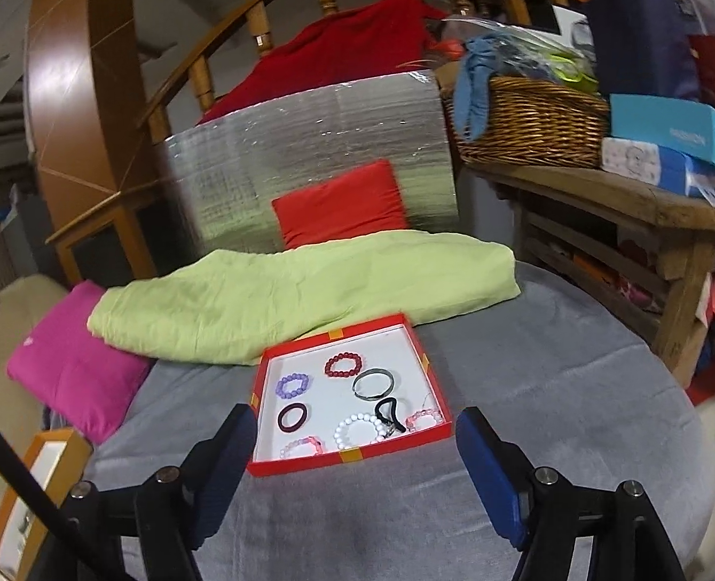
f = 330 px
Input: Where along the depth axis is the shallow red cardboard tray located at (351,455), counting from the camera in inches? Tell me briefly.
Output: Close to 13.9 inches.
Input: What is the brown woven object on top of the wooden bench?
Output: A wicker basket
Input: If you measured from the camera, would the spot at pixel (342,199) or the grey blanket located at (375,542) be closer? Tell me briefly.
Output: The grey blanket located at (375,542), it seems.
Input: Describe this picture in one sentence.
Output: Two black gripper fingers reach toward a shallow red-edged box of bracelets on a grey cloth surface, with cushions, a light green cloth bundle and a wooden bench holding a wicker basket around it.
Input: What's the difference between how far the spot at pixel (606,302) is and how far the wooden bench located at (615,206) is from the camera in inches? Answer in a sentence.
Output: The spot at pixel (606,302) is 13.2 inches farther back.
